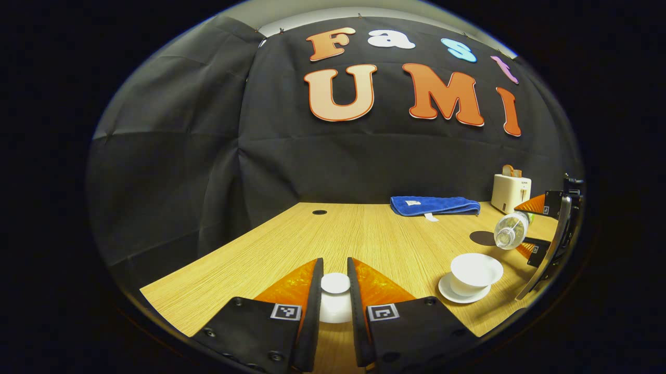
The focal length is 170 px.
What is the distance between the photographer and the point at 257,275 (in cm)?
22.8

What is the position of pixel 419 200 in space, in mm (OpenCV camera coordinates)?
(342, 46, 602)

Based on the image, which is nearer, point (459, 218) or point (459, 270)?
point (459, 270)

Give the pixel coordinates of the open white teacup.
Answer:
(476, 270)

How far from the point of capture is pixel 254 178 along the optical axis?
0.679 meters

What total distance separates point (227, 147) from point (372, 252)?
655mm

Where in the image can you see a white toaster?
(511, 191)

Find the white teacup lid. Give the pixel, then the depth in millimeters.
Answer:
(335, 284), 98 millimeters

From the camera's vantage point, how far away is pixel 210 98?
1.306 feet

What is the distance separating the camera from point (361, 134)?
2.009 feet

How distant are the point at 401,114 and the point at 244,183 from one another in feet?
2.431

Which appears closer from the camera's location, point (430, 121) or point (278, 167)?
point (430, 121)

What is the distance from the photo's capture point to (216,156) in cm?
50.0

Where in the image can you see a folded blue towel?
[434,205]

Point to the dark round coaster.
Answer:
(481, 238)

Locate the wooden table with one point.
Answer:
[364, 234]

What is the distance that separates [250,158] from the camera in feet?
2.141

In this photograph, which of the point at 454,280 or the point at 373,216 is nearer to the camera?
the point at 454,280

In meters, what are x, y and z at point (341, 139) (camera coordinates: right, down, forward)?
(0.032, -0.227, 0.634)

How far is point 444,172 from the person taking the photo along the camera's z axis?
56.9 cm

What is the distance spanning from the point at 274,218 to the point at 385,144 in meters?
0.514

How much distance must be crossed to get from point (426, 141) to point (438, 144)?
54 millimetres

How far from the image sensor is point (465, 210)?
1.511ft
